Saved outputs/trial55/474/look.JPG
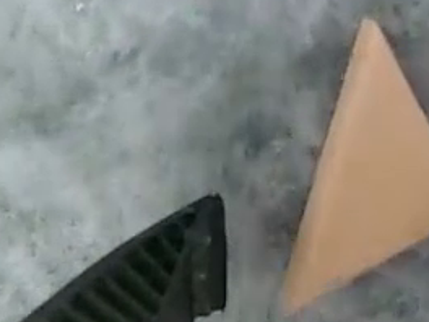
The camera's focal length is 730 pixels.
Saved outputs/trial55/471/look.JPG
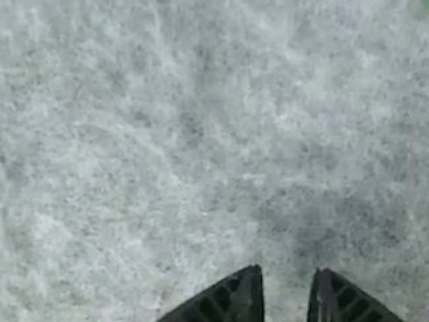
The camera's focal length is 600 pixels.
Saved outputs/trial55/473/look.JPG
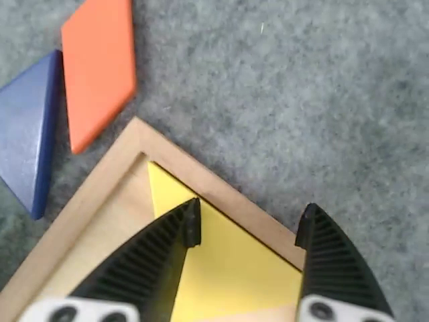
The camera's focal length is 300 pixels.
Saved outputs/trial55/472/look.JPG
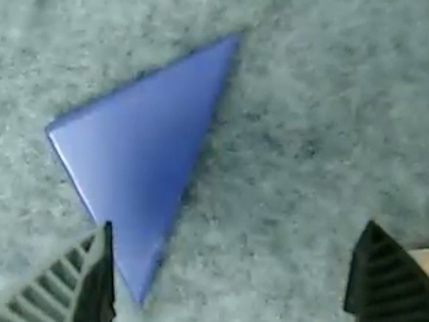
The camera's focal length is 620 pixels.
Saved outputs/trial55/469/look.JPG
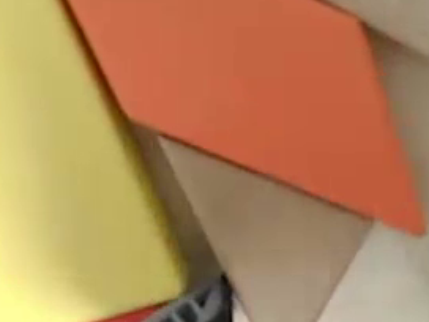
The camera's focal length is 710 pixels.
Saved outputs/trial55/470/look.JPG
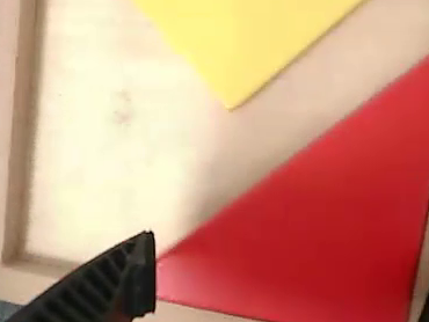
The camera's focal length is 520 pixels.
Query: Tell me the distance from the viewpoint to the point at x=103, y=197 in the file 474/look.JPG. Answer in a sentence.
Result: The distance between the lens and the point at x=103, y=197 in the file 474/look.JPG is 12.5 centimeters.
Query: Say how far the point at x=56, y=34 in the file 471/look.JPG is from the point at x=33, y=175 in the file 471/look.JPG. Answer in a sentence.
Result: From the point at x=56, y=34 in the file 471/look.JPG to the point at x=33, y=175 in the file 471/look.JPG it is 3.1 centimeters.
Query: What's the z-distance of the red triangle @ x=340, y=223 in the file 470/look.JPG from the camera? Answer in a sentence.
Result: The image puts the red triangle @ x=340, y=223 in the file 470/look.JPG at a depth of 12.1 centimeters.
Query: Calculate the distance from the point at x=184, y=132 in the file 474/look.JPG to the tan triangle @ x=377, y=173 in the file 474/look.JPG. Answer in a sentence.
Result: A string stretched from the point at x=184, y=132 in the file 474/look.JPG to the tan triangle @ x=377, y=173 in the file 474/look.JPG would measure 3.2 centimeters.
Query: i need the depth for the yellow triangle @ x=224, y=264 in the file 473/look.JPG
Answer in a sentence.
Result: Along the camera's viewing axis, the yellow triangle @ x=224, y=264 in the file 473/look.JPG is 12.6 centimeters out.
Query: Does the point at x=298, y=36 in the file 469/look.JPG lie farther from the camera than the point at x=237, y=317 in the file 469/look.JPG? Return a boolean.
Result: False
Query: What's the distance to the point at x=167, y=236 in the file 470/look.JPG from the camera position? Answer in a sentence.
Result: The distance from the camera to the point at x=167, y=236 in the file 470/look.JPG is 13.4 centimeters.
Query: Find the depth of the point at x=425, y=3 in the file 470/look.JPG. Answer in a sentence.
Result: Seen from the camera, the point at x=425, y=3 in the file 470/look.JPG lies at a depth of 11.6 centimeters.
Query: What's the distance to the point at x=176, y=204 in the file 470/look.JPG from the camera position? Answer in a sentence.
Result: The range from the camera to the point at x=176, y=204 in the file 470/look.JPG is 13.3 centimeters.
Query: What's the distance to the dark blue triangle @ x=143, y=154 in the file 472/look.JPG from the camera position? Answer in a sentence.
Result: The camera sees the dark blue triangle @ x=143, y=154 in the file 472/look.JPG at a depth of 14.0 centimeters.
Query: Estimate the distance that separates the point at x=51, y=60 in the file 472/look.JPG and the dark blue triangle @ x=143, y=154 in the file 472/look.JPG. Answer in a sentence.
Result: The actual distance between the point at x=51, y=60 in the file 472/look.JPG and the dark blue triangle @ x=143, y=154 in the file 472/look.JPG is close to 3.1 centimeters.
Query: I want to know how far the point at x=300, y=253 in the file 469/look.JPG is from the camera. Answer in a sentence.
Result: The image puts the point at x=300, y=253 in the file 469/look.JPG at a depth of 11.0 centimeters.
